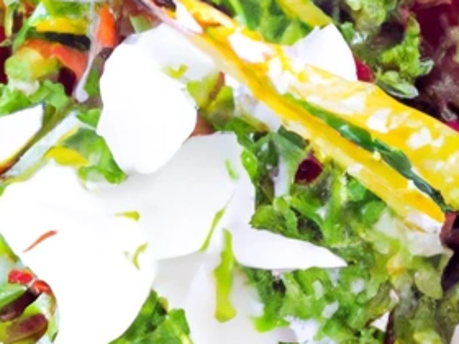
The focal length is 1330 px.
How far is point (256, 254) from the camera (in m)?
0.241
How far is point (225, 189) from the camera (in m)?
0.241
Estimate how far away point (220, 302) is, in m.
0.242
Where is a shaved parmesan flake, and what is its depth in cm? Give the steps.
Location: (77, 254)
Edges: (28, 179), (125, 330)
Size in pixels = sqrt((125 - 28)^2 + (330 - 179)^2) = 179 px
True size: about 3.2 cm
Distance from the camera = focal length * true size / size in pixels = 1330 * 3.2 / 179 = 23.8 cm
